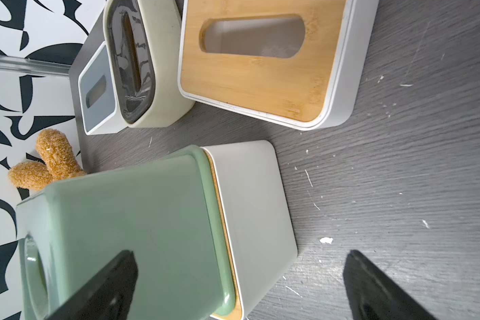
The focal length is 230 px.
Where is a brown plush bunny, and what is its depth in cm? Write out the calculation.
Position in the image: (32, 174)
Endpoints: (10, 180), (71, 148)
Size in the image = sqrt((71 - 10)**2 + (180 - 148)**2) = 69 px
True size ~ 17.4 cm
Depth = focal length * true size / size in the image = 230 * 17.4 / 69 = 58.0 cm
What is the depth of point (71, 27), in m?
0.615
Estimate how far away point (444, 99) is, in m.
0.160
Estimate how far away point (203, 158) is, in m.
0.177
